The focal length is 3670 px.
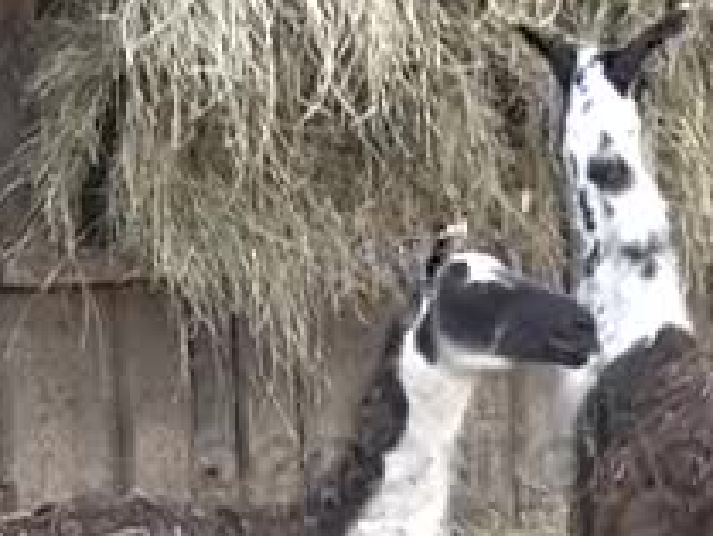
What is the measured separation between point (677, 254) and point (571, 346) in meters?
1.67

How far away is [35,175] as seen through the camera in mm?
8510

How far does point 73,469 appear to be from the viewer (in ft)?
29.0

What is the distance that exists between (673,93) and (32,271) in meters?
1.66

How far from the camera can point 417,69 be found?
28.3ft

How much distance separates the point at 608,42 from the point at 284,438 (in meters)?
1.26

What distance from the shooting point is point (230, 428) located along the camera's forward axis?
8.98m

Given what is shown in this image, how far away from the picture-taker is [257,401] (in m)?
8.98

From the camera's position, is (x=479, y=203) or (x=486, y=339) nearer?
(x=486, y=339)

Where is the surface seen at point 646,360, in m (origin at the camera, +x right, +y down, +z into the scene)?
(0.69, 0.22, 8.71)

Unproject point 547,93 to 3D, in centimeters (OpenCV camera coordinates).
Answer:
(46, -42, 888)

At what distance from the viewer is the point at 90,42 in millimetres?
8440

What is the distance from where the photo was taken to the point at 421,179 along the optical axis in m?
8.75

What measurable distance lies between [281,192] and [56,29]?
2.12 feet

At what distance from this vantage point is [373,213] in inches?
343

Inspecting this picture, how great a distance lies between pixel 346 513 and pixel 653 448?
3.88ft

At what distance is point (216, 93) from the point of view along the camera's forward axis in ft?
27.2

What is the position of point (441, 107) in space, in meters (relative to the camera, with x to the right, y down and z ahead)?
(0.20, -0.38, 8.69)

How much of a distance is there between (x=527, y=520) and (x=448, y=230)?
5.65ft
